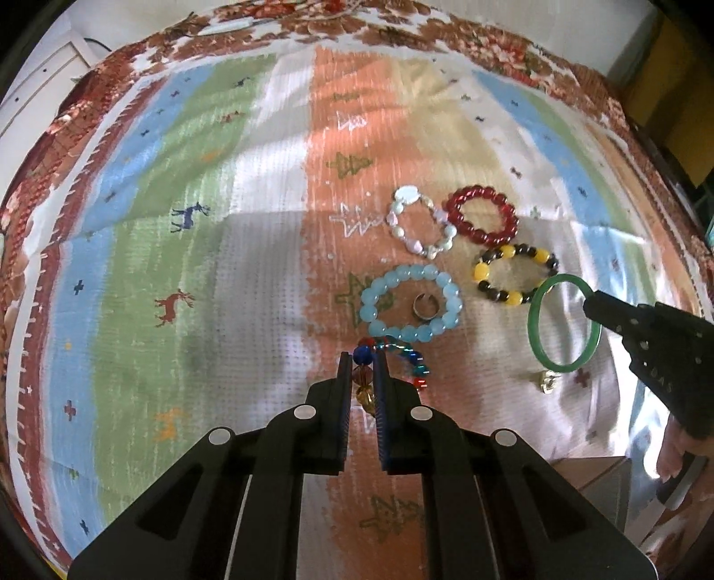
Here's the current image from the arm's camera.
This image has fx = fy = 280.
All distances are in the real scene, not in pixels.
The segment joining pixel (450, 230) and pixel (167, 142) has a length of 33.2 cm.
Pixel (243, 296) and pixel (310, 178) are 12.0 cm apart.
The segment joining pixel (430, 271) and pixel (442, 100) has a length of 29.2 cm.
Along the camera's viewing axis, pixel (476, 426) is 16.2 cm out.
Pixel (450, 230) lies at roughly 21.6 cm from the camera.
